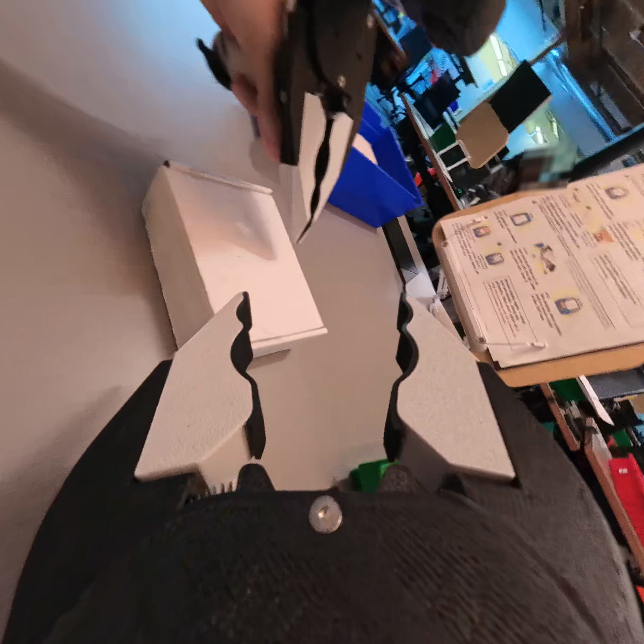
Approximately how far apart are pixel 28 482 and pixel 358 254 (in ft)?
1.485

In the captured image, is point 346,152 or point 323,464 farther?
point 323,464

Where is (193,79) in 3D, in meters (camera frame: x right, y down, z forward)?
(-0.162, -0.311, 0.356)

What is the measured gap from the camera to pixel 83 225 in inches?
8.04

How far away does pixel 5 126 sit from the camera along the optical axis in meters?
0.193

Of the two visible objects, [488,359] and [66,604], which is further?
[488,359]

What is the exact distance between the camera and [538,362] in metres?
0.435

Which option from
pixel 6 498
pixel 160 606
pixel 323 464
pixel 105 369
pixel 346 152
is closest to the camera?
pixel 160 606

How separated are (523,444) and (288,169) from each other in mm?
198

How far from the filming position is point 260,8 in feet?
0.509

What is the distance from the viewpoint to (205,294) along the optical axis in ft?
0.636

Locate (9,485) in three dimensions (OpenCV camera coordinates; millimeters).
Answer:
(-150, 78, 139)

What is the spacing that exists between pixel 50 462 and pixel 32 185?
179 mm

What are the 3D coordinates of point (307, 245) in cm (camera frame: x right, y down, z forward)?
(-1.9, -11.0, 39.4)

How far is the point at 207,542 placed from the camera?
4.7cm

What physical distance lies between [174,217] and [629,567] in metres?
2.234

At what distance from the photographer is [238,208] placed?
0.243 m

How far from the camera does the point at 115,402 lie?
18.0 cm

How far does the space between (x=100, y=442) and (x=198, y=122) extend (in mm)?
385

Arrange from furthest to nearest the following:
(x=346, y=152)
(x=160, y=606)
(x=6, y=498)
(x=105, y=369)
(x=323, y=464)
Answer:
(x=323, y=464), (x=346, y=152), (x=105, y=369), (x=6, y=498), (x=160, y=606)

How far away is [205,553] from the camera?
46mm

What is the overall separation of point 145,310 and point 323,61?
0.203 metres

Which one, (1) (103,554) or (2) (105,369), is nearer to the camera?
(1) (103,554)
